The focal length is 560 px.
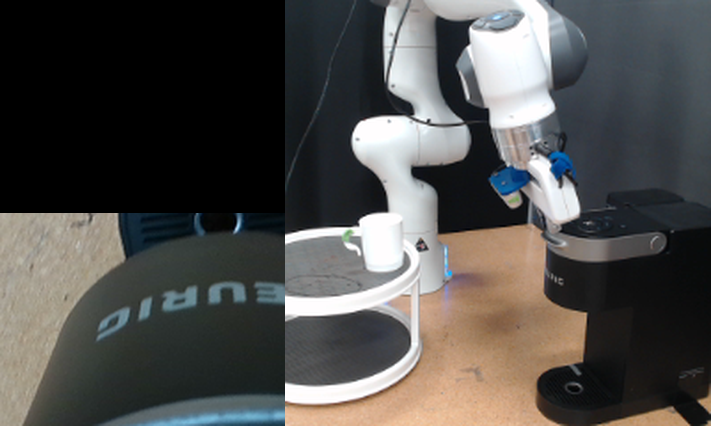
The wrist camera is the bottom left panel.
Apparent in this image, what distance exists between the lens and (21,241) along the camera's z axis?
383mm

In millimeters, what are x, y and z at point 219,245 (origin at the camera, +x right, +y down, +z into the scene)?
(20, -19, 146)

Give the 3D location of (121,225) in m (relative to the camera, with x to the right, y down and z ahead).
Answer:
(-0.012, -0.056, 0.338)

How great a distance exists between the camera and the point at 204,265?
13.6 centimetres

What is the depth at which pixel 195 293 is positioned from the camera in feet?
0.411

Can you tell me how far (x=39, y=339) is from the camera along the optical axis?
1.380 ft

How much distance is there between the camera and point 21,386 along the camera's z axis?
1.455 ft

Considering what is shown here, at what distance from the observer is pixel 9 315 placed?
41.2cm

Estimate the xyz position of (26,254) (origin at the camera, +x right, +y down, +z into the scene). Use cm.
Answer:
(-7.7, -4.3, 38.7)

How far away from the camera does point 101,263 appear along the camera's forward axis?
0.385 metres

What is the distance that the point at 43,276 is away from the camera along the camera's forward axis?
15.51 inches

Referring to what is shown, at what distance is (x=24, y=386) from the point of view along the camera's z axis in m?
0.444
